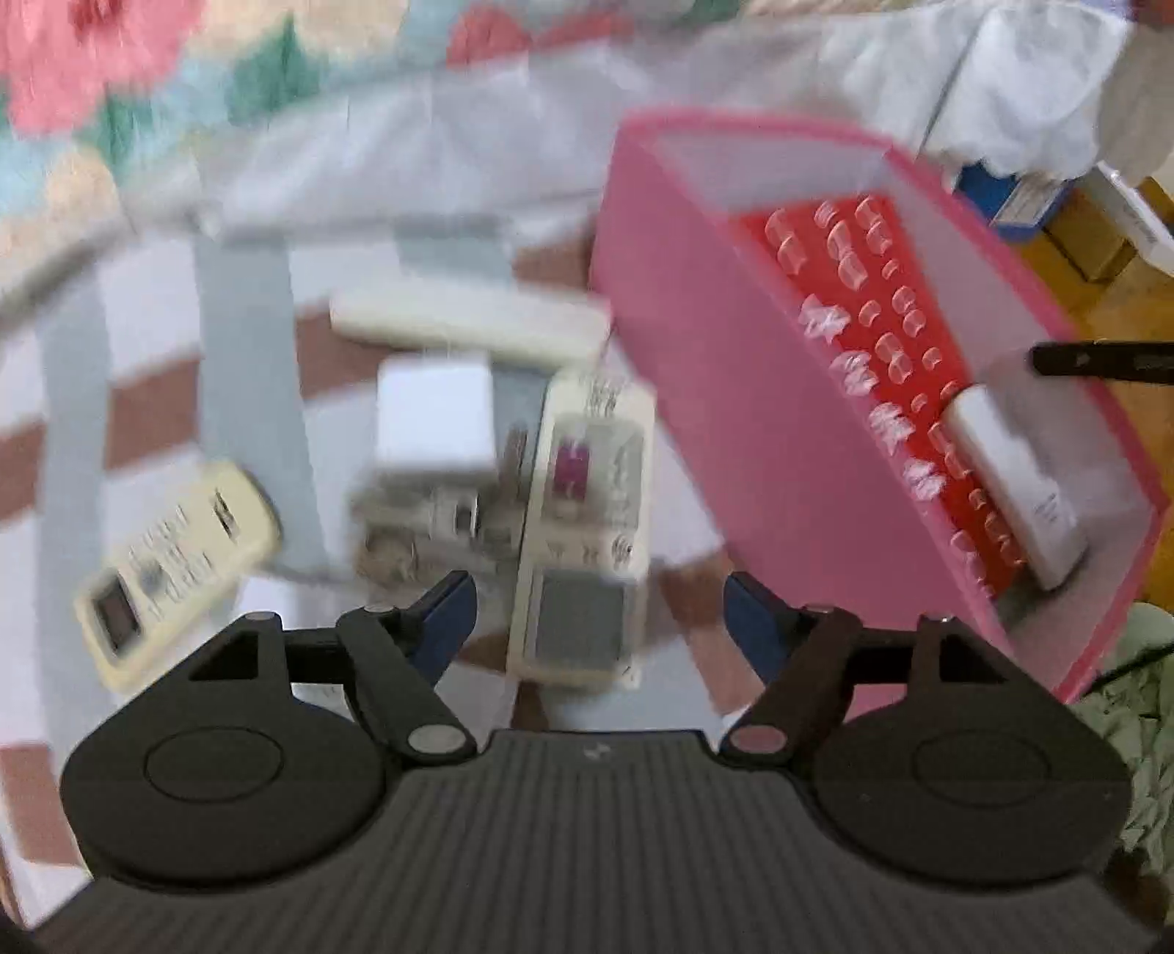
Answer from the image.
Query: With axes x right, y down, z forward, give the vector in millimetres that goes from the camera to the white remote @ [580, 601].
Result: [-5, 58, 215]
